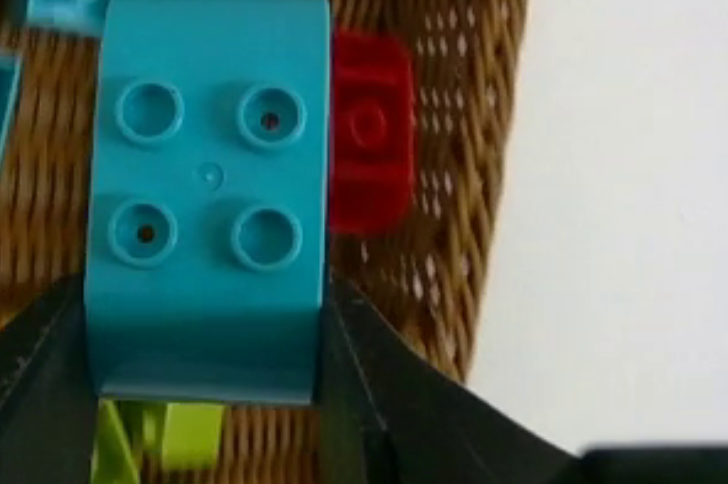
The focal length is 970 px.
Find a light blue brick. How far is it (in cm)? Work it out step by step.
Location: (210, 192)
Endpoints: (90, 189), (326, 200)
Apparent span = √((326 - 90)² + (200 - 189)²) = 236 px
Real span ≈ 3.2 cm
Distance from the camera = focal length · real span / apparent span = 970 · 3.2 / 236 = 13.2 cm
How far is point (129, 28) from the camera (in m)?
0.134
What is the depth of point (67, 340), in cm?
11.8
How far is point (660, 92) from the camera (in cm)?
44.1
